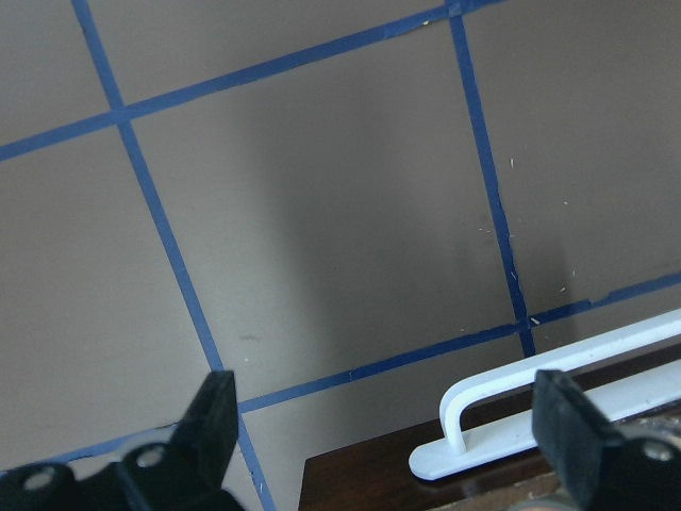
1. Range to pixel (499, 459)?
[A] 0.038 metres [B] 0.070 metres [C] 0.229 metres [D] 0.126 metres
C
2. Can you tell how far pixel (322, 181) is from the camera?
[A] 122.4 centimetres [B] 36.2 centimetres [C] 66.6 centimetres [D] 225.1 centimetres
B
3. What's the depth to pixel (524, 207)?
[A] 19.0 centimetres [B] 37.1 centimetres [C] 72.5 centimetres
B
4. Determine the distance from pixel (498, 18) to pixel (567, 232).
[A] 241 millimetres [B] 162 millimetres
B
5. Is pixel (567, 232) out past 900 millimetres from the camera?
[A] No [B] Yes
A
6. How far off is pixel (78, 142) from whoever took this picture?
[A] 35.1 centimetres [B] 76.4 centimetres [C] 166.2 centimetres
A
